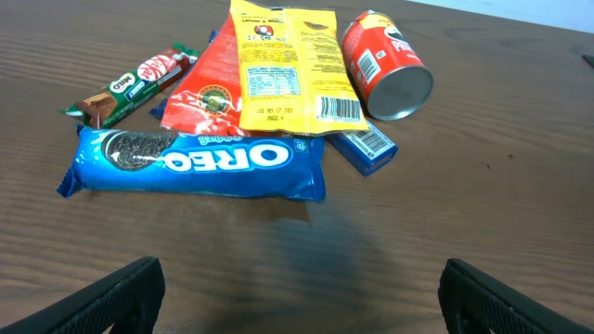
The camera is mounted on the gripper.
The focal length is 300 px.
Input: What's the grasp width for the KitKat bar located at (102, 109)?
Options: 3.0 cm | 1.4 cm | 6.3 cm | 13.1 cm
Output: 3.0 cm
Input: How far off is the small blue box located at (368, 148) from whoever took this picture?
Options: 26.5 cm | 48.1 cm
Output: 26.5 cm
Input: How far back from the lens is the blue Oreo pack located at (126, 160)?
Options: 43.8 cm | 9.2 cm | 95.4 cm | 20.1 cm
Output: 20.1 cm
